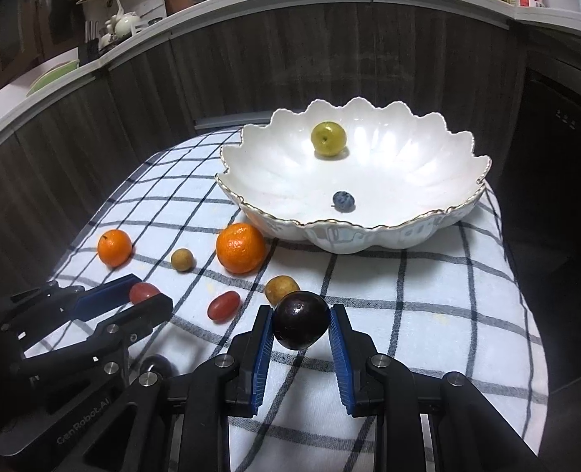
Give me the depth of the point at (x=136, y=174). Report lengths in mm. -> 415 mm
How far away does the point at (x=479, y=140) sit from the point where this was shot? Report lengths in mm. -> 546 mm
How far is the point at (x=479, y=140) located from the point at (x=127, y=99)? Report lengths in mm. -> 1203 mm
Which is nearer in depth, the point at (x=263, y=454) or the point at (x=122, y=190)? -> The point at (x=263, y=454)
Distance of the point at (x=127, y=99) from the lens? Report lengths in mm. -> 748 mm
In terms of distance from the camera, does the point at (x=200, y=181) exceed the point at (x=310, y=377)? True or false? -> True
